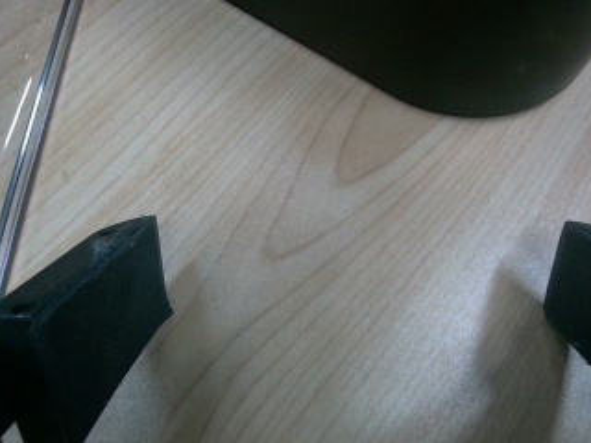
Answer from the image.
Could you estimate how far the point at <305, 386> is from the camera in millimetres? -> Approx. 88 millimetres.
Could you estimate how far the point at <80, 270> is from the camera in millimetres? -> Approx. 67 millimetres.
Could you estimate how far the point at <584, 410> is from the camera in millimetres? -> Approx. 82 millimetres.
